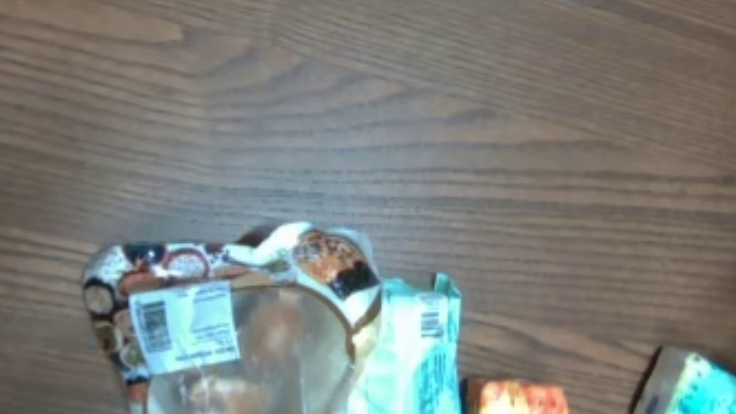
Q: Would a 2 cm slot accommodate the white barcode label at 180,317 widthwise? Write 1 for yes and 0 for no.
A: 0
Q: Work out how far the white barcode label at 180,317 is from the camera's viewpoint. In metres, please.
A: 0.338
